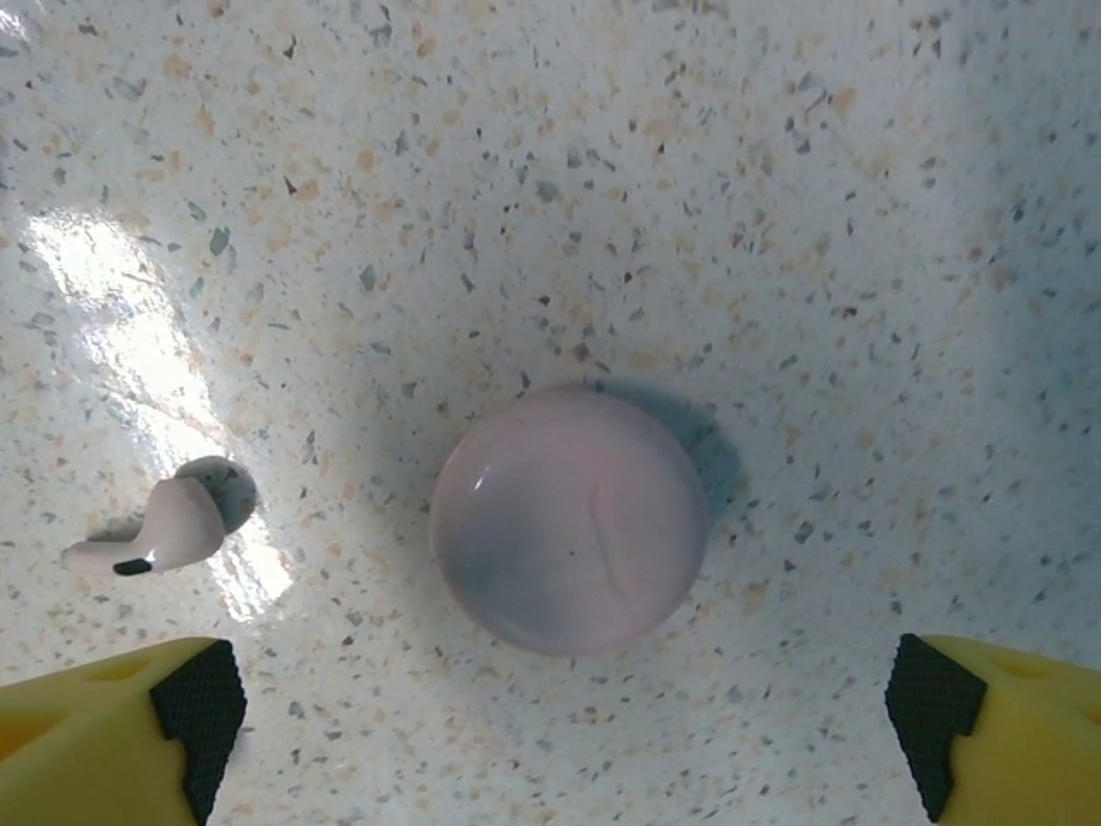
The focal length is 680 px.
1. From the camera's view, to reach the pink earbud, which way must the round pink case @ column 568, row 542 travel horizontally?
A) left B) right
A
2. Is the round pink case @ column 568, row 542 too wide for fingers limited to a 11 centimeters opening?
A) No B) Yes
A
